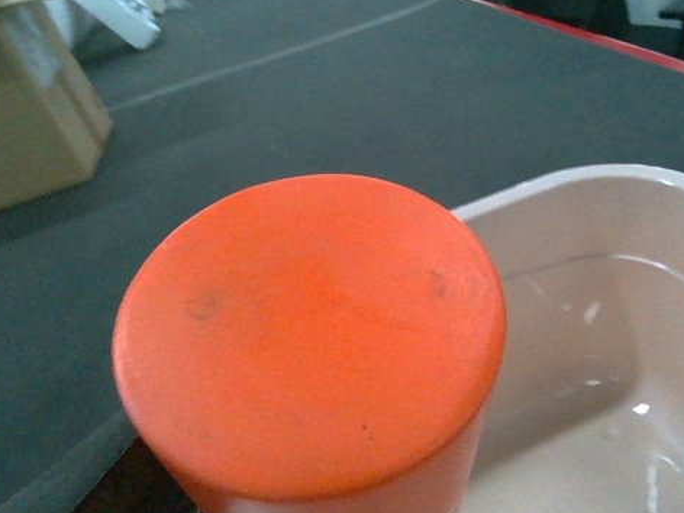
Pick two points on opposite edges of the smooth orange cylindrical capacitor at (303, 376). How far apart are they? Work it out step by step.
Actual size ≈ 4.3 cm
Endpoints: (116, 325), (479, 425)
Size in the image = √((479 − 116)² + (425 − 325)²) = 377 px
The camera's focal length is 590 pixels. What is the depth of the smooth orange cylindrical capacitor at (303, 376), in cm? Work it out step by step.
Distance from the camera = focal length × actual size ÷ size in the image = 590 × 4.3 ÷ 377 = 6.7 cm
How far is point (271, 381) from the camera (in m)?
0.06
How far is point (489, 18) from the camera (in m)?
1.07
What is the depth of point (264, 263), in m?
0.07
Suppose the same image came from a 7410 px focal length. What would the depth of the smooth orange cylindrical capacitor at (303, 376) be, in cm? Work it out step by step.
Distance from the camera = focal length × actual size ÷ size in the image = 7410 × 4.3 ÷ 377 = 84.5 cm
